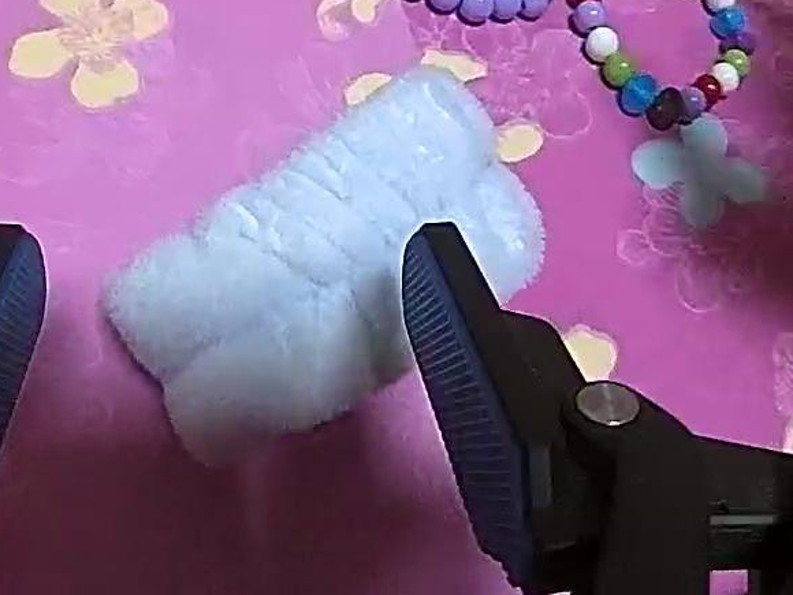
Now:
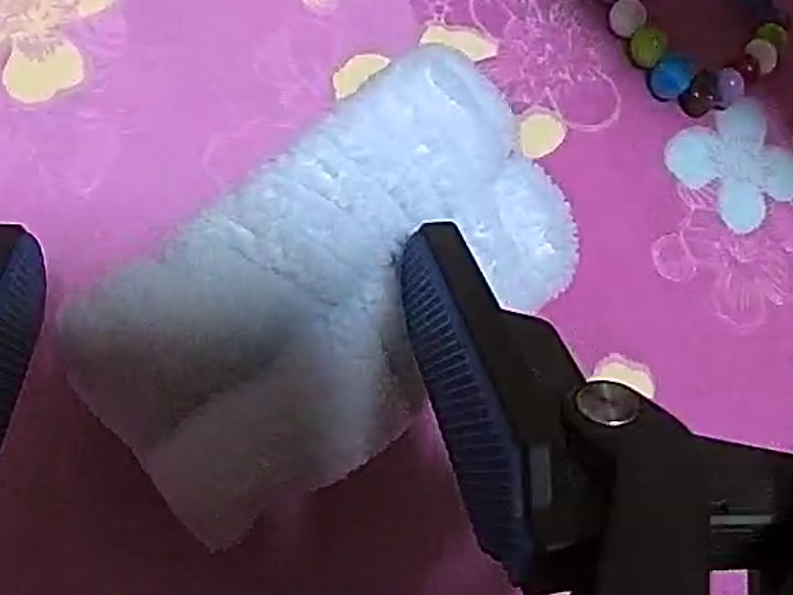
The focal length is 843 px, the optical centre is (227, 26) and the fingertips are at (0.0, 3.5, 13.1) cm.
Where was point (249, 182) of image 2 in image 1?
[266, 174]
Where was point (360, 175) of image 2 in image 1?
[361, 169]
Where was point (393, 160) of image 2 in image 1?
[393, 157]
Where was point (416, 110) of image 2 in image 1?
[416, 117]
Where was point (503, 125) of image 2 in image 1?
[486, 134]
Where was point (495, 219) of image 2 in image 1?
[482, 217]
